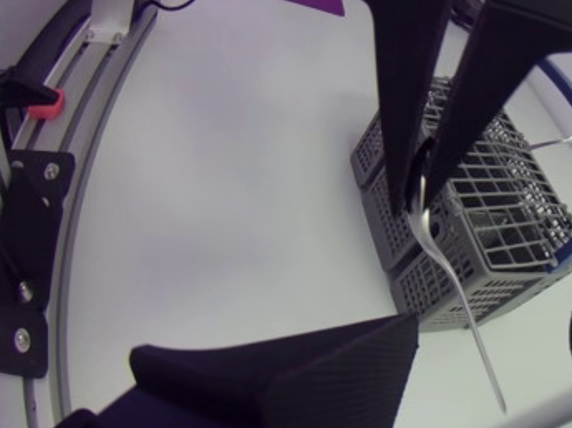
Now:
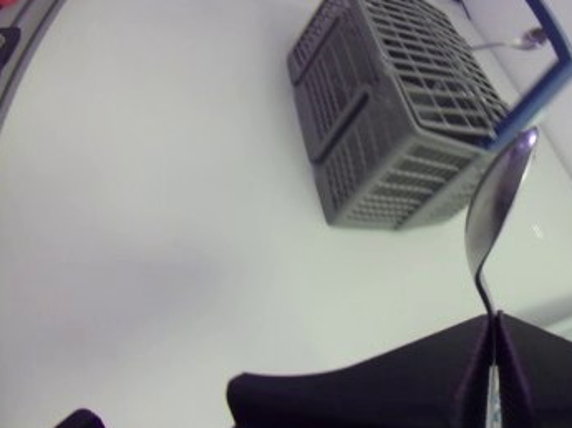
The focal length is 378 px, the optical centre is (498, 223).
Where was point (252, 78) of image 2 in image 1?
[319, 185]
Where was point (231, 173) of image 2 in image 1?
[313, 291]
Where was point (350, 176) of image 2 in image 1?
[425, 295]
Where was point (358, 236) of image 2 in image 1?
[433, 339]
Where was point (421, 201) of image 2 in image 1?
[491, 309]
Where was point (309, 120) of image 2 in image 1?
[380, 230]
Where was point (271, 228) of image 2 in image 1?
hidden
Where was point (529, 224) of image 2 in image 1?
out of view
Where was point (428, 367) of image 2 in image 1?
on the gripper
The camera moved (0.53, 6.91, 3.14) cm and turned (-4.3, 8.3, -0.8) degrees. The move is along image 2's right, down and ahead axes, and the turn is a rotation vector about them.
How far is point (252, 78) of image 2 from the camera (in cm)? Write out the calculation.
Same point in image 1: (319, 185)
Lens distortion: too large to triangulate
Estimated depth ≈ 27.7 cm
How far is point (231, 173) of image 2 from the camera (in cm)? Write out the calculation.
Same point in image 1: (313, 291)
Lens distortion: too large to triangulate
Estimated depth ≈ 22.3 cm
